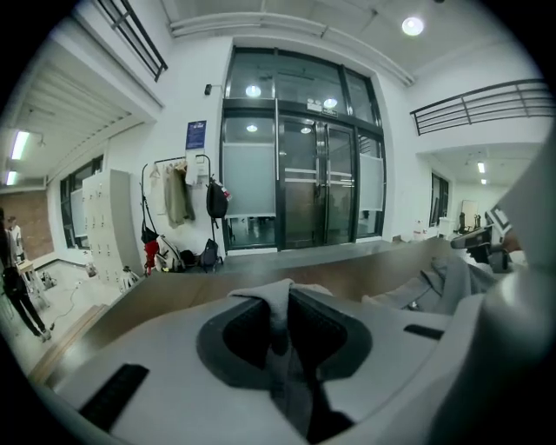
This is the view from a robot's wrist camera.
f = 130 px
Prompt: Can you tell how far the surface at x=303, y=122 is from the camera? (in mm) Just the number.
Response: 1983

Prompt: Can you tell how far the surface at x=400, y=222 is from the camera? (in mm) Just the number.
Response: 2477

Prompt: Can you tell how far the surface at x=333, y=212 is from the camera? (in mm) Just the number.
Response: 2433

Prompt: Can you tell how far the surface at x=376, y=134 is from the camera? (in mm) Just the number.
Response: 2252

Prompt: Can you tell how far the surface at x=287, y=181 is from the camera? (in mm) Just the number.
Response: 2160

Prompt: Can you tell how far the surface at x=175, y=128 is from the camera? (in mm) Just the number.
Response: 1370

